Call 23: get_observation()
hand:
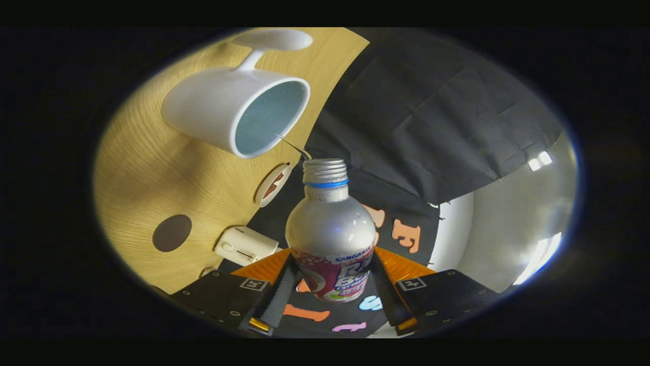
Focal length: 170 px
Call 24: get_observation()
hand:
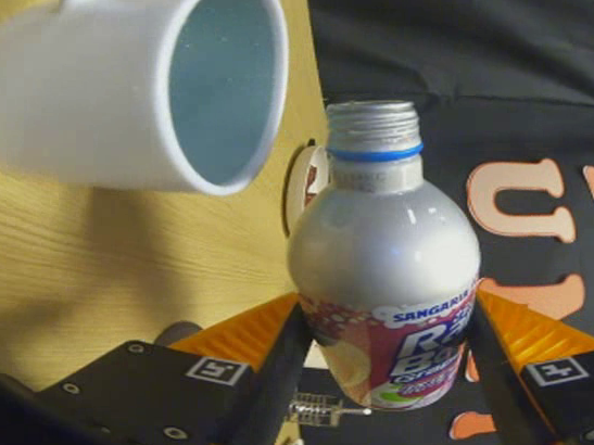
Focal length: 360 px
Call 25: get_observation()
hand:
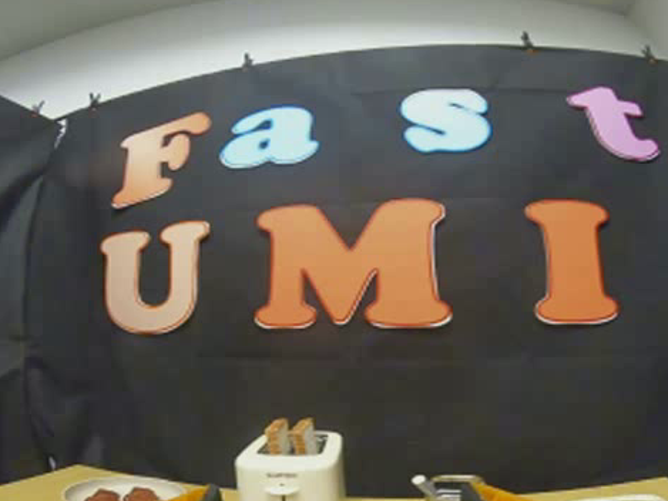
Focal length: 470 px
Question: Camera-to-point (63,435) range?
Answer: ~916 mm

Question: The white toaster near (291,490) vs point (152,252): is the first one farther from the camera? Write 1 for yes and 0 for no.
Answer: 0

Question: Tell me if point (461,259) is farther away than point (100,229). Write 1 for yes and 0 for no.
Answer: 0

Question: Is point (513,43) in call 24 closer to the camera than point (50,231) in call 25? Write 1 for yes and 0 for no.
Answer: 1

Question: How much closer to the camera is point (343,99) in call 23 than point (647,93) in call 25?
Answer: 244 mm

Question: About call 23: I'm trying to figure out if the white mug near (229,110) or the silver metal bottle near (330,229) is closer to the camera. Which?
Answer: the white mug

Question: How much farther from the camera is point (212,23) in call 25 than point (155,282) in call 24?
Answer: 1264 mm

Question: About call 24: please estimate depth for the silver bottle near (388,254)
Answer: ~94 mm

